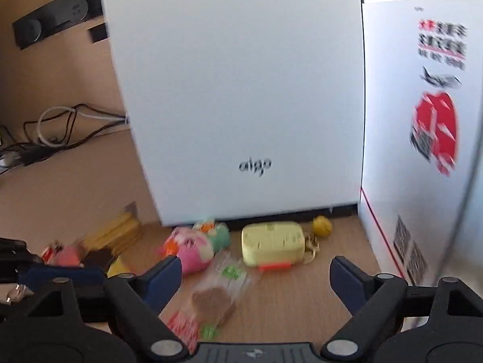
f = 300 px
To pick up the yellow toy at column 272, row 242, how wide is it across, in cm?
Close to 6.1 centimeters.
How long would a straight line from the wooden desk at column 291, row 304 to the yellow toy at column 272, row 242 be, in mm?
Straight line: 61 millimeters.
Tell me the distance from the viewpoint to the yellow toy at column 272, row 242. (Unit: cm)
27.8 centimeters.
